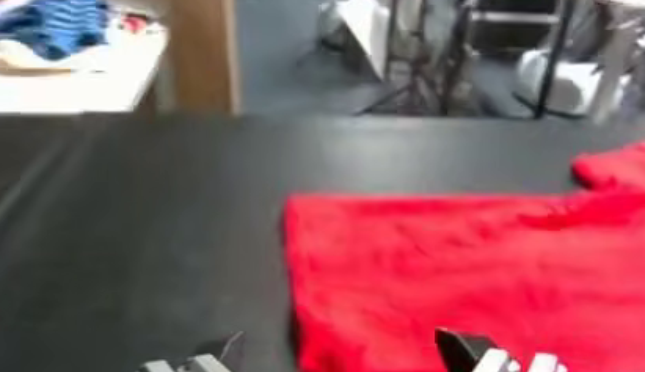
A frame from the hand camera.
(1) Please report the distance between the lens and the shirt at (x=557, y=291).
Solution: 37.9 centimetres or so.
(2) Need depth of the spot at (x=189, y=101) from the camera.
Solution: It's about 121.7 centimetres away.
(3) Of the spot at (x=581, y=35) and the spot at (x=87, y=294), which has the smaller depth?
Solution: I'd say the spot at (x=87, y=294).
